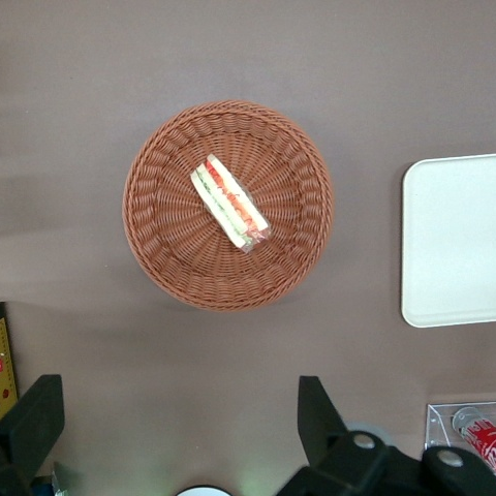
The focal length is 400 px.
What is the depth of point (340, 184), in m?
0.606
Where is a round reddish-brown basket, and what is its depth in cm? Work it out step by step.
Location: (164, 228)
Opposite edges: (163, 288), (292, 123)
Apparent size = sqrt((292 - 163)^2 + (288 - 123)^2) = 209 px
Actual size ≈ 29.1 cm
Depth = focal length * actual size / apparent size = 400 * 29.1 / 209 = 55.7 cm
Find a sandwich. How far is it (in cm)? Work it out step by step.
Location: (230, 202)
Opposite edges: (212, 214), (245, 191)
Apparent size = sqrt((245 - 212)^2 + (214 - 191)^2) = 40 px
Actual size ≈ 5.2 cm
Depth = focal length * actual size / apparent size = 400 * 5.2 / 40 = 52.0 cm
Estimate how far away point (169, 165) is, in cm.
58.6
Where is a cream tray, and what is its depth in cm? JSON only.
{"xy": [474, 238], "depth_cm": 62.0}
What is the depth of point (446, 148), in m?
0.594
